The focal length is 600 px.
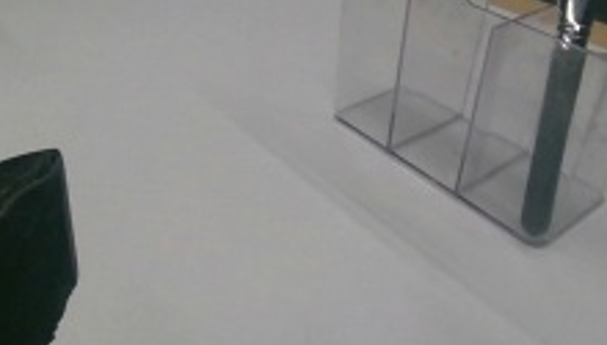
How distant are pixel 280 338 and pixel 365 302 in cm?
3.4

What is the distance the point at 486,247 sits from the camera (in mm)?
242

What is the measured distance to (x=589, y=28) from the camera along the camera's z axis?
234mm

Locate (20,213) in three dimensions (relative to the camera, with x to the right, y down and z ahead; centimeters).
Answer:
(-3.4, 0.5, 7.4)

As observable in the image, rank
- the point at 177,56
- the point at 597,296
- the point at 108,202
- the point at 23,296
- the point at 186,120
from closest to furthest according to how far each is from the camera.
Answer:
the point at 23,296, the point at 597,296, the point at 108,202, the point at 186,120, the point at 177,56

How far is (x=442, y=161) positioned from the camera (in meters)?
0.265

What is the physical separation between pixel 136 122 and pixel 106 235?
0.084 metres

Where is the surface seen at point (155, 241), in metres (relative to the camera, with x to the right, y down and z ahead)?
(-0.058, 0.027, 0.238)

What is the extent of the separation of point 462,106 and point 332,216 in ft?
0.230

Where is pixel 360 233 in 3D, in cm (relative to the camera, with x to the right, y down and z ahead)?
(2.3, 2.4, 24.6)

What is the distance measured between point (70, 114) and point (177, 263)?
125 mm

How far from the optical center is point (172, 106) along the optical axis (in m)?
0.319

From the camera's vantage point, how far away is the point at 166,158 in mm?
281

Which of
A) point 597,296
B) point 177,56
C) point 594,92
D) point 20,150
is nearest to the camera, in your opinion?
point 594,92

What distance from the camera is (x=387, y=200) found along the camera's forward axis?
264mm

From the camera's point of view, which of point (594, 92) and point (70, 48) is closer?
point (594, 92)

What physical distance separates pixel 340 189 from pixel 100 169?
109 millimetres

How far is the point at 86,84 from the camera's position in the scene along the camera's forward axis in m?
0.335

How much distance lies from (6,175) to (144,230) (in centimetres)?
16.9

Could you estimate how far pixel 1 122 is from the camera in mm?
301

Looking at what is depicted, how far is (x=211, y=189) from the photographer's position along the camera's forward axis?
10.45 inches

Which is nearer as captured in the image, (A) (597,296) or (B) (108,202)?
(A) (597,296)

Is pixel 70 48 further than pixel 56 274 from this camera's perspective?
Yes
